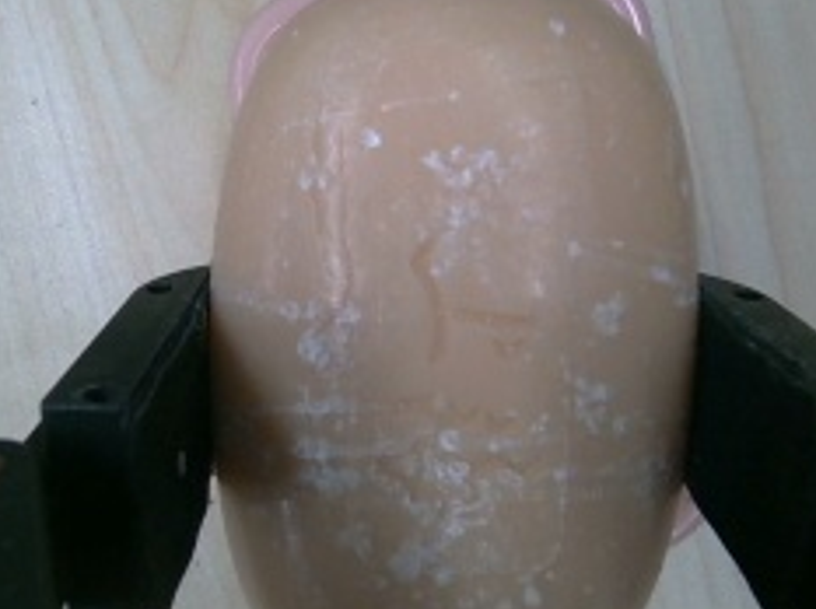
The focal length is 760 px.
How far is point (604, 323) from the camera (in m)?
0.071
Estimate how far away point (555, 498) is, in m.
0.072
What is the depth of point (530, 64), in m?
0.070
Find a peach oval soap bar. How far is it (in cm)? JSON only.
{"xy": [457, 274], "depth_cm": 6.9}
